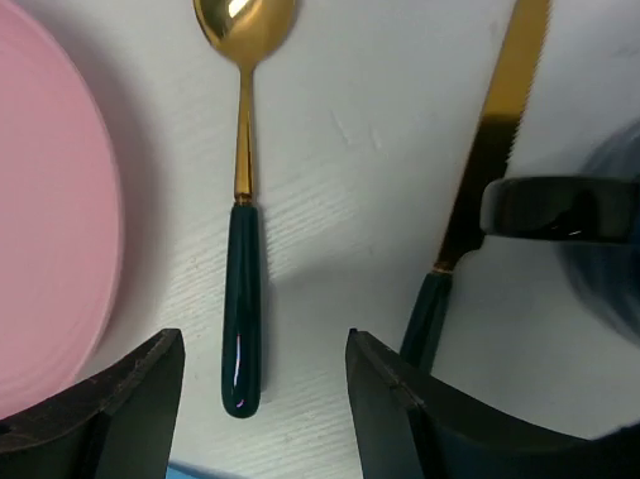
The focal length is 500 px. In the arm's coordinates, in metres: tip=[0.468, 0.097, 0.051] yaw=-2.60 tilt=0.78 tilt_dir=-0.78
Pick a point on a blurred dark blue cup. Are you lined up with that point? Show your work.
Blurred dark blue cup: at (634, 260)
Going straight down, the gripper lands at: (294, 309)
Offset right in the image: about 0.096 m
Offset up in the image: about 0.025 m
Image right, in the arm's axes = (cos(yaw), sin(yaw)) = (cos(-2.60), sin(-2.60)) = (-0.857, -0.516)
Image up, in the arm's axes = (-sin(yaw), cos(yaw)) = (0.516, -0.857)
Move = offset right * image right + offset up * image up = 0.096 * (-0.857, -0.516) + 0.025 * (0.516, -0.857) = (-0.069, -0.071) m
Target = tip + move = (0.468, 0.097) + (-0.069, -0.071) = (0.399, 0.026) m
Distance to move = sqrt((-0.069)^2 + (-0.071)^2) = 0.099 m
Lined up (within 0.02 m)? 0.099 >= 0.02, so no
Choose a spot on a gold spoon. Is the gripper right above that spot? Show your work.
Gold spoon: at (243, 223)
Going straight down, the gripper lands at: (294, 309)
Offset right in the image: about -0.019 m
Offset up in the image: about 0.035 m
Image right, in the arm's axes = (cos(yaw), sin(yaw)) = (cos(-2.60), sin(-2.60)) = (-0.857, -0.516)
Image up, in the arm's axes = (-sin(yaw), cos(yaw)) = (0.516, -0.857)
Move = offset right * image right + offset up * image up = -0.019 * (-0.857, -0.516) + 0.035 * (0.516, -0.857) = (0.034, -0.020) m
Target = tip + move = (0.468, 0.097) + (0.034, -0.020) = (0.502, 0.077) m
Distance to move = sqrt(0.034^2 + (-0.020)^2) = 0.039 m
Lined up (within 0.02 m)? 0.039 >= 0.02, so no
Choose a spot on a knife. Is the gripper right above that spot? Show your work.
Knife: at (495, 135)
Going straight down, the gripper lands at: (294, 309)
Offset right in the image: about 0.071 m
Offset up in the image: about 0.064 m
Image right, in the arm's axes = (cos(yaw), sin(yaw)) = (cos(-2.60), sin(-2.60)) = (-0.857, -0.516)
Image up, in the arm's axes = (-sin(yaw), cos(yaw)) = (0.516, -0.857)
Move = offset right * image right + offset up * image up = 0.071 * (-0.857, -0.516) + 0.064 * (0.516, -0.857) = (-0.028, -0.091) m
Target = tip + move = (0.468, 0.097) + (-0.028, -0.091) = (0.440, 0.006) m
Distance to move = sqrt((-0.028)^2 + (-0.091)^2) = 0.095 m
Lined up (within 0.02 m)? 0.095 >= 0.02, so no
